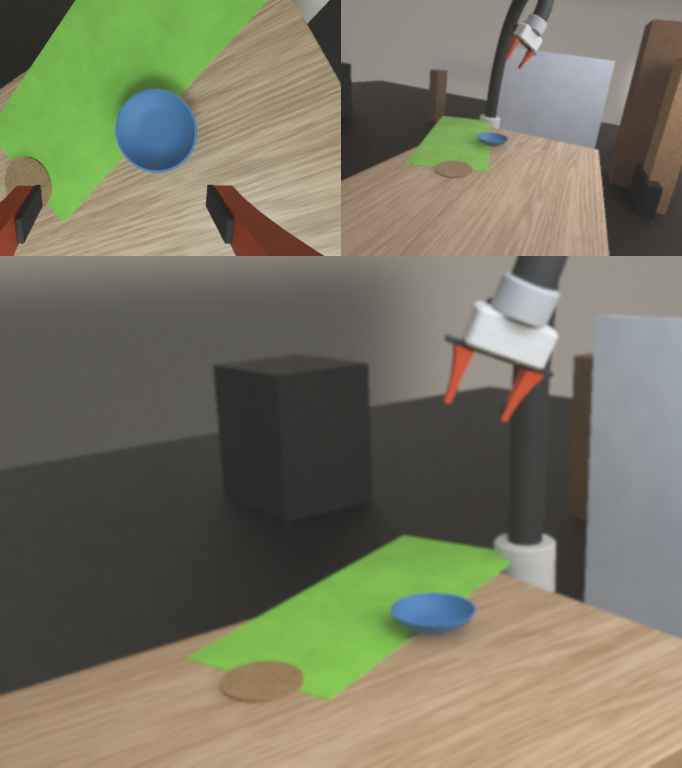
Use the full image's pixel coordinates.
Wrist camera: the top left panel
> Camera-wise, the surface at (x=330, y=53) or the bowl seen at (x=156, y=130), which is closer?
The bowl seen at (x=156, y=130).
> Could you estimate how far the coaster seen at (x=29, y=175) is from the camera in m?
0.420 m.
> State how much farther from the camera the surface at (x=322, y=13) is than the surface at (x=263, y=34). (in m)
0.623 m.
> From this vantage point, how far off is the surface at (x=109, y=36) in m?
0.376 m.
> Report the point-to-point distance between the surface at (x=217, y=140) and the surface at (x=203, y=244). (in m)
0.136 m.
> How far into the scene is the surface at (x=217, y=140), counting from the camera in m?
0.362 m.
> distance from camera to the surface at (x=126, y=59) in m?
0.374 m.
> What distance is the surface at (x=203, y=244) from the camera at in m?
0.378 m.
